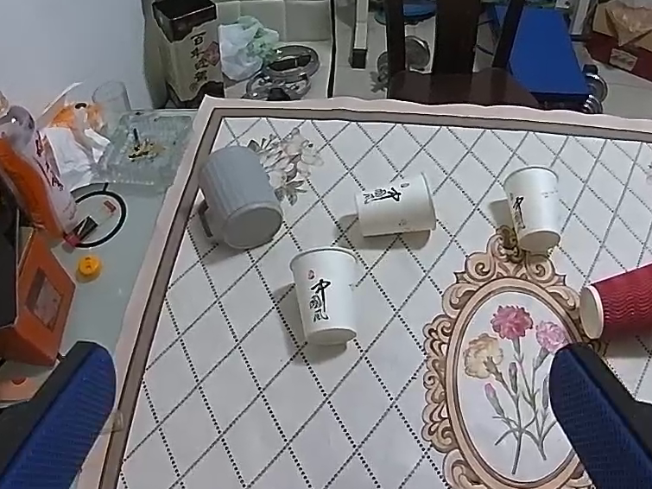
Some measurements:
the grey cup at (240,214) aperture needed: 91 millimeters.
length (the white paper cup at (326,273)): 100 millimeters.
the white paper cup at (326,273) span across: 59 millimeters.
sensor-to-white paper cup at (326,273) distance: 545 millimeters.
